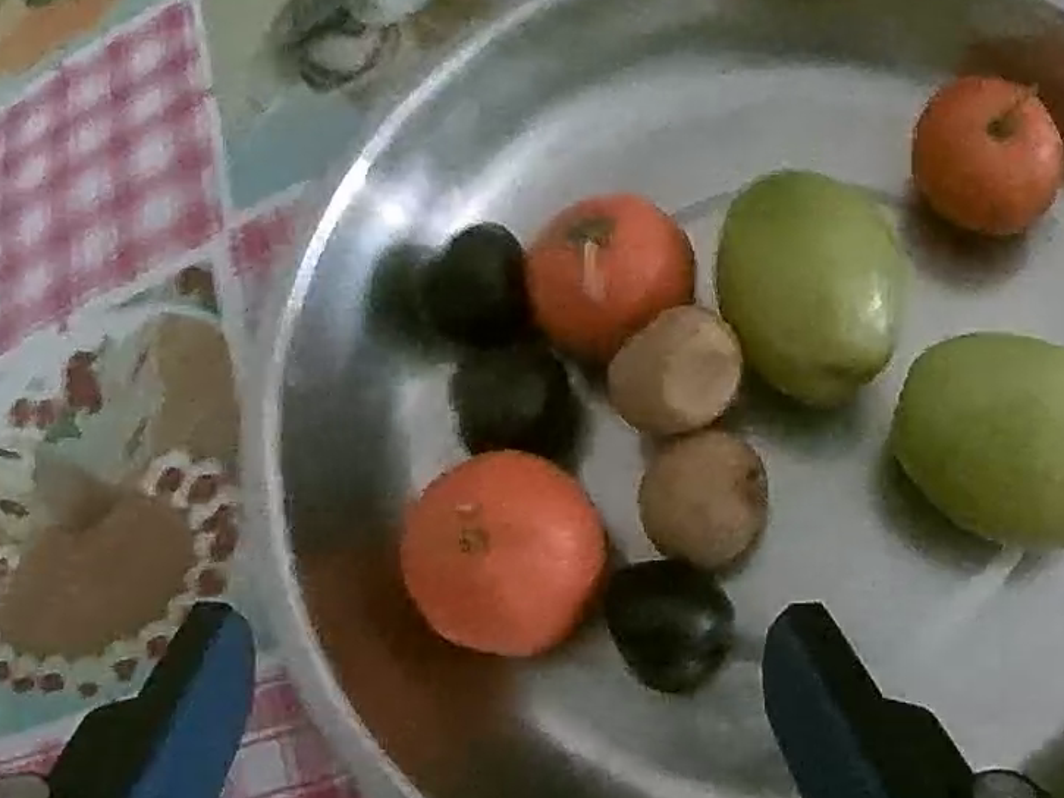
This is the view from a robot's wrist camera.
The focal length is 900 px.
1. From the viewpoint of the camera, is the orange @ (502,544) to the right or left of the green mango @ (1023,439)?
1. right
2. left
2. left
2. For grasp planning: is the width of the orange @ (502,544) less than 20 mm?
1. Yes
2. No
2. No
